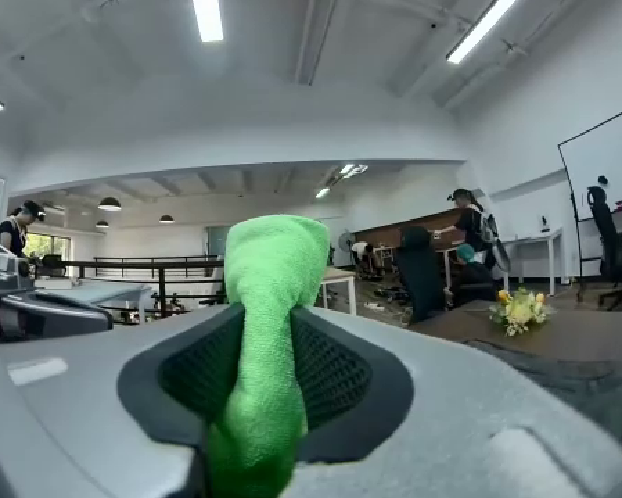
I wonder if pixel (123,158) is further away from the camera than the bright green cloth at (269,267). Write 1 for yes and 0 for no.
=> 1
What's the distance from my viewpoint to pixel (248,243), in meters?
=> Approximately 0.116 m
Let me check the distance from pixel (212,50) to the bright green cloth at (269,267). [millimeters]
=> Approximately 3081 mm
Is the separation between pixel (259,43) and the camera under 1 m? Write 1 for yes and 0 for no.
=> 0
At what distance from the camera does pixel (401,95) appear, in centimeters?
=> Approximately 272.9 cm
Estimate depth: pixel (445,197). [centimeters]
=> Approximately 391.3 cm
